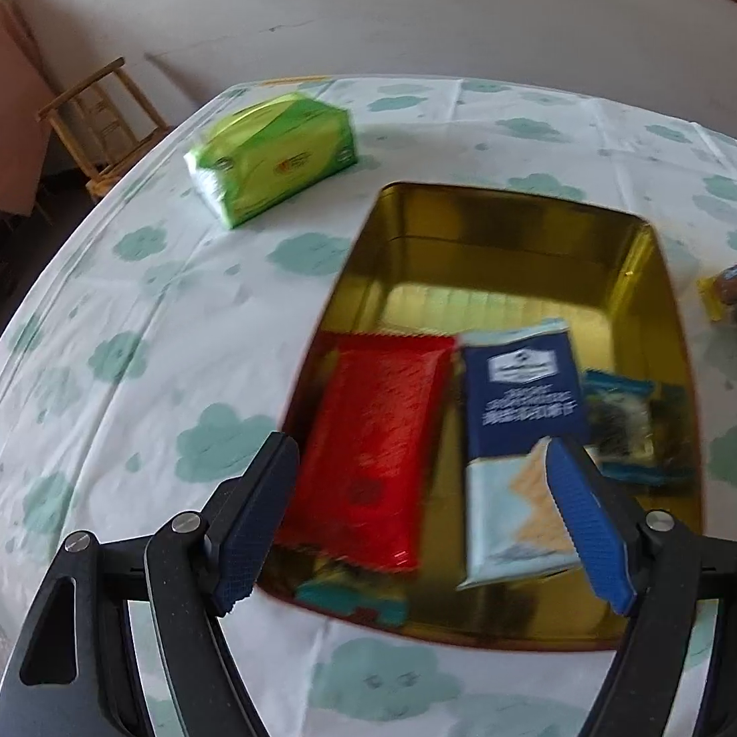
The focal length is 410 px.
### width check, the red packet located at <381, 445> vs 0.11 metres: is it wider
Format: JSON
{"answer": false}

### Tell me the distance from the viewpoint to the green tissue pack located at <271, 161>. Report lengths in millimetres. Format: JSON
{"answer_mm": 292}

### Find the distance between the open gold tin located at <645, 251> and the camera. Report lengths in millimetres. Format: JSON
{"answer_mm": 230}

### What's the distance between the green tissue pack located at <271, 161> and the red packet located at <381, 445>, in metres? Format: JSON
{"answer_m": 0.24}

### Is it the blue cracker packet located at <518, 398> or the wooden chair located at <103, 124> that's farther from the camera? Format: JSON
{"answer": "wooden chair"}

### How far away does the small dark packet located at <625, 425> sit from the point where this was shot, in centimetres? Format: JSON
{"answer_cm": 18}

